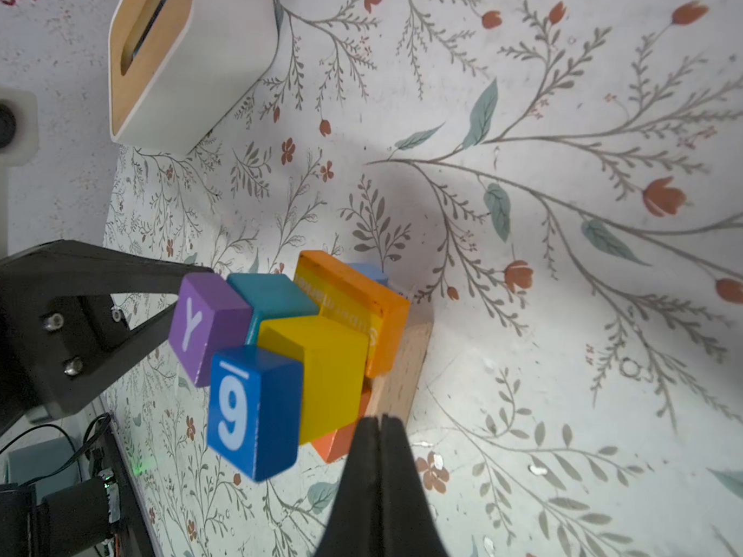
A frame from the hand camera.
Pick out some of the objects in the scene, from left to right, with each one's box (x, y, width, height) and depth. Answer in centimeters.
1. wooden block: [207, 345, 96, 136]; 10.5 cm
2. wooden block: [227, 273, 92, 72]; 14.5 cm
3. wooden block: [258, 316, 110, 128]; 12.4 cm
4. wooden block: [294, 251, 115, 127]; 14.8 cm
5. wooden block: [311, 379, 60, 84]; 14.6 cm
6. wooden block: [364, 306, 69, 119]; 15.7 cm

